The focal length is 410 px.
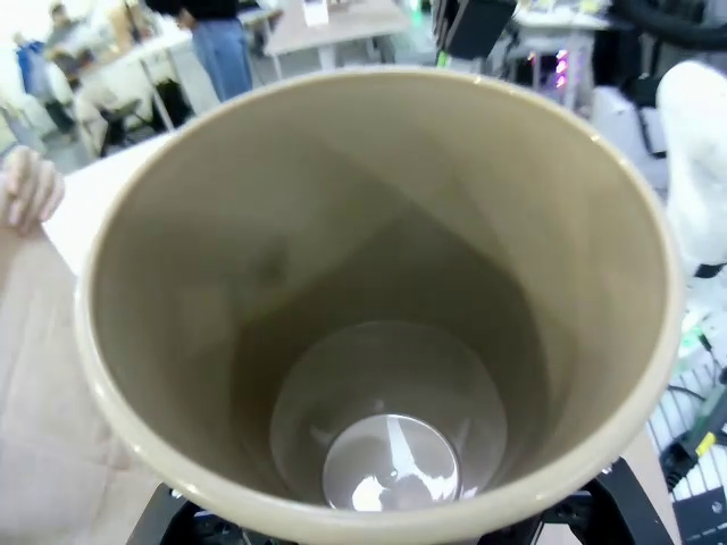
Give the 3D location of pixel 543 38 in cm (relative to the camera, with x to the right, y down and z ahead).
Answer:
(118.8, -176.0, 226.2)

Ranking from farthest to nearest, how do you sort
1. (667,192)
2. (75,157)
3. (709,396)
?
(75,157), (667,192), (709,396)

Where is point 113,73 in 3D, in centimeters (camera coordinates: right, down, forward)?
(-232.7, -199.9, 281.4)

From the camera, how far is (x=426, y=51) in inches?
60.41

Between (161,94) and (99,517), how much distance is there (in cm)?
370.0

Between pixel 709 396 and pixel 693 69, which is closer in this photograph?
pixel 693 69

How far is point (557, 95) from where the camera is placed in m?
2.451

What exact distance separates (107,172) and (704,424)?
140.6cm

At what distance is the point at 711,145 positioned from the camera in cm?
33.7

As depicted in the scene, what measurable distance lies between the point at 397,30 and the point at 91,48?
3.572 metres

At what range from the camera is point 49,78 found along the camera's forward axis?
341.6 cm

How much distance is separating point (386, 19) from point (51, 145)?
14.686ft

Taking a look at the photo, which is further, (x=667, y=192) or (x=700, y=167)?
(x=667, y=192)

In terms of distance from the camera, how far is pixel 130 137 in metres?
3.043

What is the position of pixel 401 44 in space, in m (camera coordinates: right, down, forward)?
(0.138, -1.112, 1.596)

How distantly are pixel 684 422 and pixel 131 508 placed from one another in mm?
744

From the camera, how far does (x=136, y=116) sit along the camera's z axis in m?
3.086

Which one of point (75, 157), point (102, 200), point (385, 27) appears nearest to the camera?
point (102, 200)

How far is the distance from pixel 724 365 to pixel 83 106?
4.080m

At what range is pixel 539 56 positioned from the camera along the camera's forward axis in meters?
2.274

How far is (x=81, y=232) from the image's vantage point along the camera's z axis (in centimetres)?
77.0

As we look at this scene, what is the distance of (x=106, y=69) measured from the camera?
2.700m
